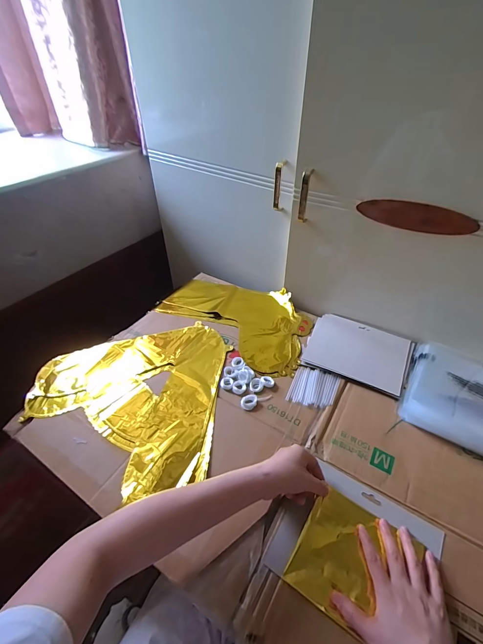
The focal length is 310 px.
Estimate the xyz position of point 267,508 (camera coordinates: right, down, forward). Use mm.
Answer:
(38, 277, 459)

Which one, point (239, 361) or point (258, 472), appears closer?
point (258, 472)

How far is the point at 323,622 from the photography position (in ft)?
1.215

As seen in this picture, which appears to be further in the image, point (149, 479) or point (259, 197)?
point (259, 197)

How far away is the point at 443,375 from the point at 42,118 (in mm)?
1699

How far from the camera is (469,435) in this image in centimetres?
53.3

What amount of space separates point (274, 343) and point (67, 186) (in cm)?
75.3

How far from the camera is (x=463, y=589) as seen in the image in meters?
0.396

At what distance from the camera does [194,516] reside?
366mm

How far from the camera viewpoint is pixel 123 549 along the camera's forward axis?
31.4 cm

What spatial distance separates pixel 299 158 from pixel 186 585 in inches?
28.04

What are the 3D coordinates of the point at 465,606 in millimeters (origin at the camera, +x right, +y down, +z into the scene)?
(278, 352, 383)

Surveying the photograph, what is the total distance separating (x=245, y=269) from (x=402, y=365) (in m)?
0.647

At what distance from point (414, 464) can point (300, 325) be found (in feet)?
1.167

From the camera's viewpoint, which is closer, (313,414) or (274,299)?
(313,414)

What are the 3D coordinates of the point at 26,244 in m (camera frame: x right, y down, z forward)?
(-0.577, -0.208, 0.827)

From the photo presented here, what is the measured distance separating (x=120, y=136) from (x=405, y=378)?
3.923ft

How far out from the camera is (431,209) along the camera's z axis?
53.7cm

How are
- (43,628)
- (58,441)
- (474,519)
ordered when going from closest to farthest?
(43,628) → (474,519) → (58,441)

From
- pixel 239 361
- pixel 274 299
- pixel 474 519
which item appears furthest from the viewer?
pixel 274 299

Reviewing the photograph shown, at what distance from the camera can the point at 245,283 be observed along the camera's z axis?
45.19 inches

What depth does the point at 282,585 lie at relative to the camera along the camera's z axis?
394mm

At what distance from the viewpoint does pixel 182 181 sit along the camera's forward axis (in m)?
0.976
